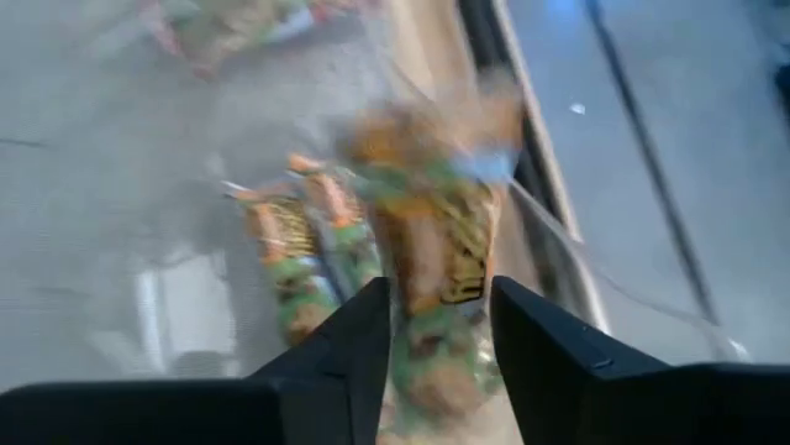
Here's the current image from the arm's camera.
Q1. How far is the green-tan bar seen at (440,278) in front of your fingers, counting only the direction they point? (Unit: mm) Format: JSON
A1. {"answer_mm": 16}

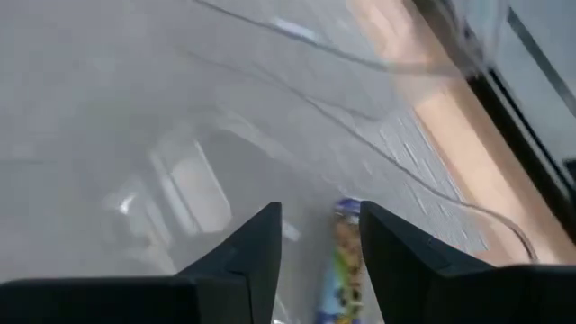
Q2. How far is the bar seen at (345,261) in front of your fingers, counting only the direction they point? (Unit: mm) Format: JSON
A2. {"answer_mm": 98}

